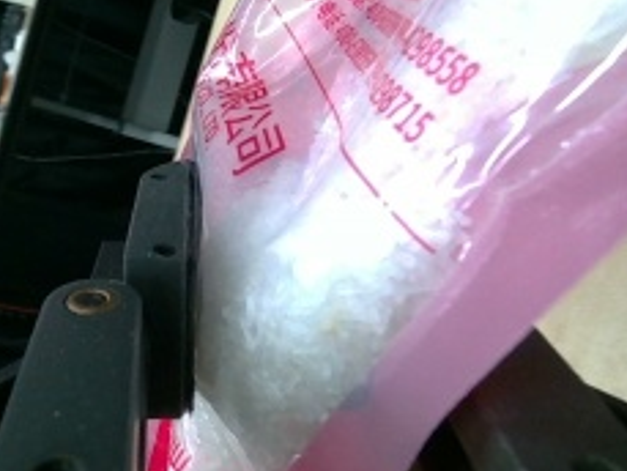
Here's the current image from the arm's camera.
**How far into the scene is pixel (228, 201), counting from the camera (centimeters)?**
Maybe 9.1 cm.

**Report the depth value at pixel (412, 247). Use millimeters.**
Maybe 67 mm.

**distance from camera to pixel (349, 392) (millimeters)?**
Roughly 69 mm from the viewpoint.

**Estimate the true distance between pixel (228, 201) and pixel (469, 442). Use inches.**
About 1.8 in apart.

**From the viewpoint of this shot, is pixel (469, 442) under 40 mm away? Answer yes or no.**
no

